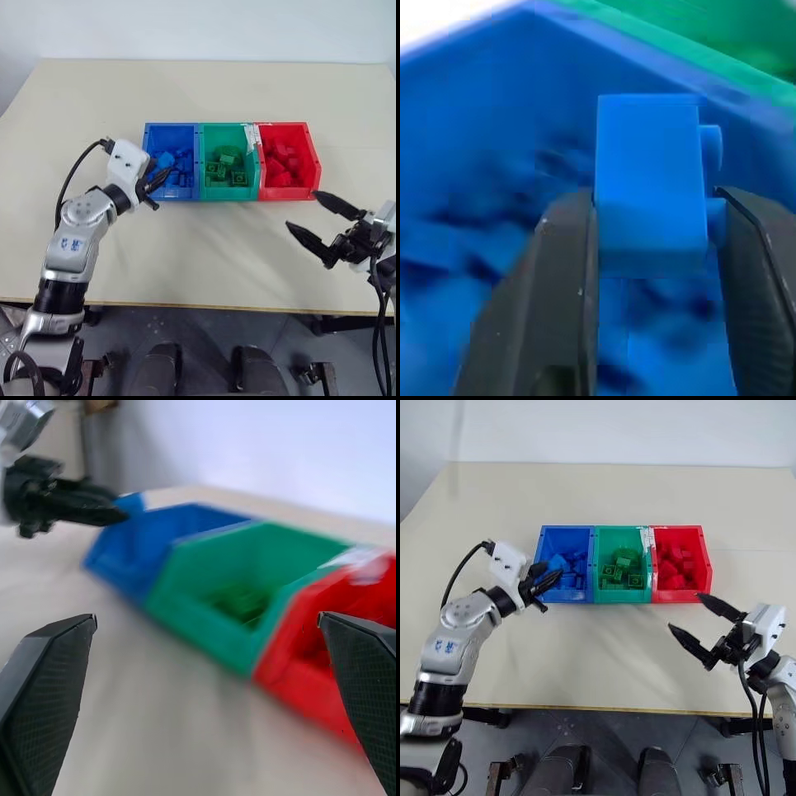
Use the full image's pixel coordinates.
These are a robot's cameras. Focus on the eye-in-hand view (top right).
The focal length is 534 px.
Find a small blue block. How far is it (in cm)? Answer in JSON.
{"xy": [648, 172], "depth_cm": 9.3}
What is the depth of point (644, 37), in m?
0.22
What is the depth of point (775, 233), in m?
0.07
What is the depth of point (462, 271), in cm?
22.3
